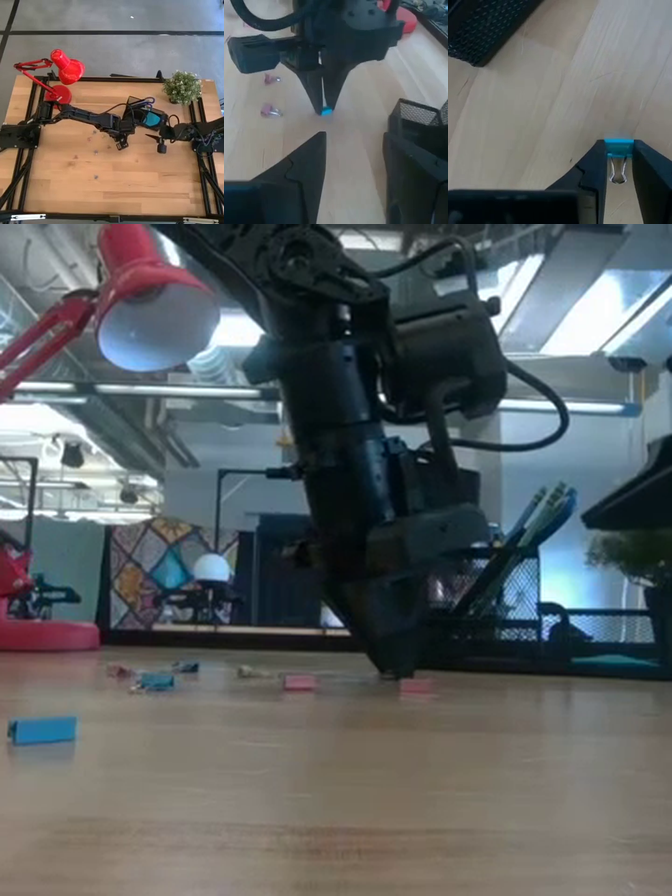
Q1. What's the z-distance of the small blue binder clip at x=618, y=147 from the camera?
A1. ~9.6 centimeters

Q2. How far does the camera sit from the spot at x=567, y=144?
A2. ~10.4 centimeters

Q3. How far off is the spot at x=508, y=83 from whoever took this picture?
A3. ~11.0 centimeters

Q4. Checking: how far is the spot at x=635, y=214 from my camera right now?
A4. ~9.8 centimeters

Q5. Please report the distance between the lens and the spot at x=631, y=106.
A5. ~9.6 centimeters

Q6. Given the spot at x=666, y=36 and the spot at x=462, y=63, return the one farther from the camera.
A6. the spot at x=462, y=63

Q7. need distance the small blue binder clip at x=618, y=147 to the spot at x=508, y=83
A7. ~6.5 centimeters

